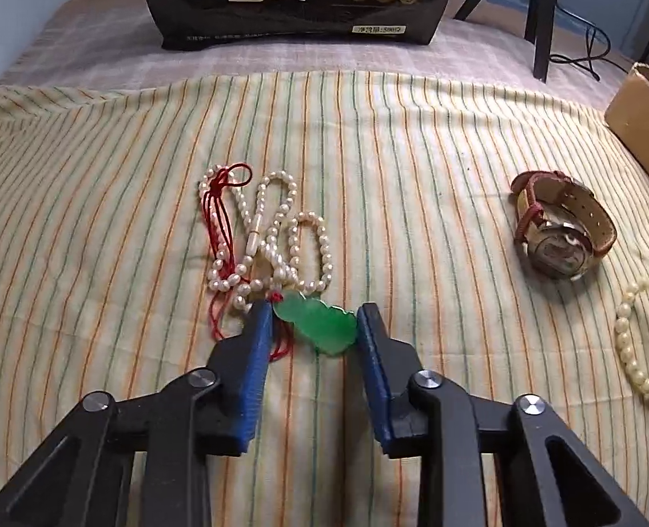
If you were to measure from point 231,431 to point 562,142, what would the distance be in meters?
0.255

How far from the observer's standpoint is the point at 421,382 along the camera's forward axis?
0.262ft

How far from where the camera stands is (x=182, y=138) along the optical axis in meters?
0.162

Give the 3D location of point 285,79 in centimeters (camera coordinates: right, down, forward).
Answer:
(-2.4, -11.3, 19.4)

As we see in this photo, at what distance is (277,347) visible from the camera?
0.118 m

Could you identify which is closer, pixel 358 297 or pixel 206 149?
pixel 358 297

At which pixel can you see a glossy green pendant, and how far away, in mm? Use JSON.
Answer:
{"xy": [319, 323], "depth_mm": 120}

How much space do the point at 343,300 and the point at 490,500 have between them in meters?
0.096

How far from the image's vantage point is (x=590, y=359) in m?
0.122

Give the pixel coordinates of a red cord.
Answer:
[219, 217]

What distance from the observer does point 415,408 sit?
3.01 inches

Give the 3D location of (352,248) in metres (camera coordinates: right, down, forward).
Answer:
(0.011, -0.006, 0.142)

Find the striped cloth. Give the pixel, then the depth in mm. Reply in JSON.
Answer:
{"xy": [82, 320], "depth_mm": 111}

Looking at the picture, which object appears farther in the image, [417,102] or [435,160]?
[417,102]

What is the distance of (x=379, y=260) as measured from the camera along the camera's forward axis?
14.0cm

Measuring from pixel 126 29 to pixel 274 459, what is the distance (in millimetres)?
357

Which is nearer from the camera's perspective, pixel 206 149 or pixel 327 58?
pixel 206 149

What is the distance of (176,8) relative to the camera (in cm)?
19.0

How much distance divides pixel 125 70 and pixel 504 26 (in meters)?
0.420

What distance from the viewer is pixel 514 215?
0.160 metres
